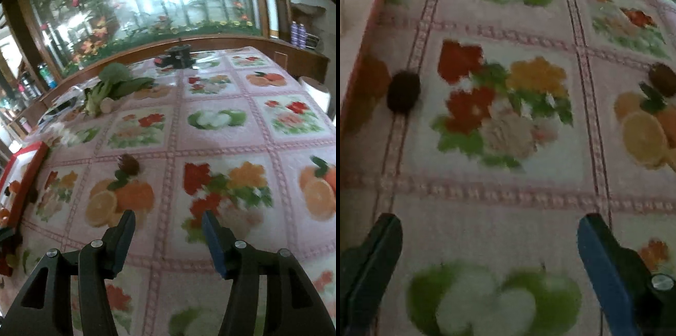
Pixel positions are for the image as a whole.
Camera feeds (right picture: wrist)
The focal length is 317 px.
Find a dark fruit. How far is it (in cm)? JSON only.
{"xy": [404, 92], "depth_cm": 17.3}
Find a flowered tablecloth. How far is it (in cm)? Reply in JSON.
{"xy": [494, 187], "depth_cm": 16.7}
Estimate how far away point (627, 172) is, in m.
0.19
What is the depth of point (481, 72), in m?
0.20
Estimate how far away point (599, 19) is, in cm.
26.2
